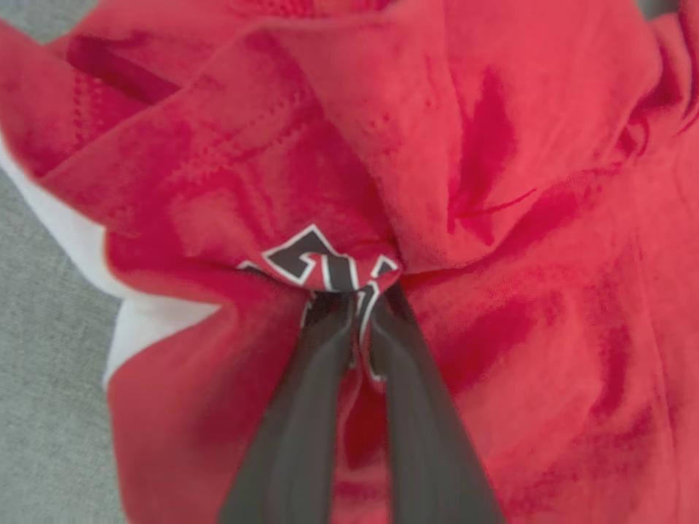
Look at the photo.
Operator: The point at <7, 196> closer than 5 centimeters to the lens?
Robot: No.
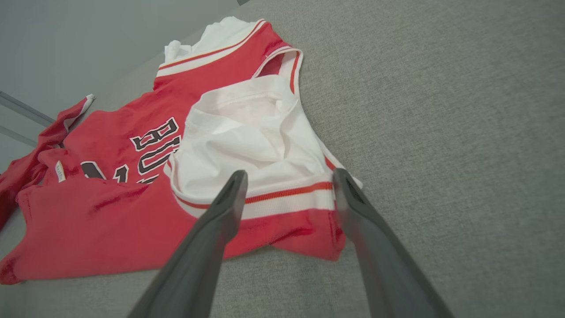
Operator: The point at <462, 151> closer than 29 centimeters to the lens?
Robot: Yes.
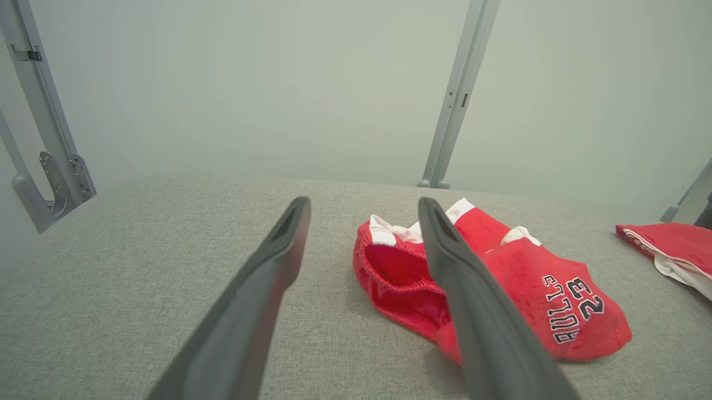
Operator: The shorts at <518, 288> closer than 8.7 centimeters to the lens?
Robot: No.
